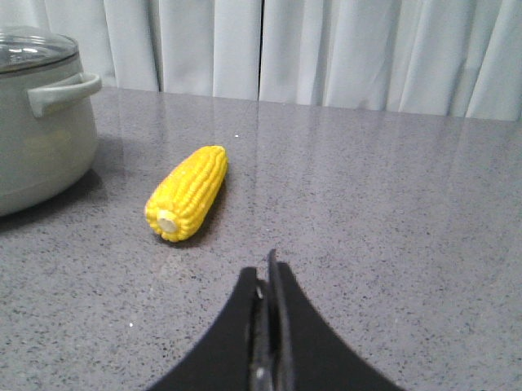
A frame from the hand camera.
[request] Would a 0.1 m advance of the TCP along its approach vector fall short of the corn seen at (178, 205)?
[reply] Yes.
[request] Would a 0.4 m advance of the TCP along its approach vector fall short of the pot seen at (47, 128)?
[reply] No.
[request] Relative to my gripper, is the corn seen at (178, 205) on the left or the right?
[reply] Left.
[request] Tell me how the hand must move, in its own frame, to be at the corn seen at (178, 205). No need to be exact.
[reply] Left 7 cm, down 6 cm and forward 22 cm.
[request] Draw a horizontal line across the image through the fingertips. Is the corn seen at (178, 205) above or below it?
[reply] Above.
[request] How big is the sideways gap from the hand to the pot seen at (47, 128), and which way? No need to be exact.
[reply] Left 19 cm.
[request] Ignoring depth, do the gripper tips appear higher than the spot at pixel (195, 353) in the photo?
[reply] Yes.
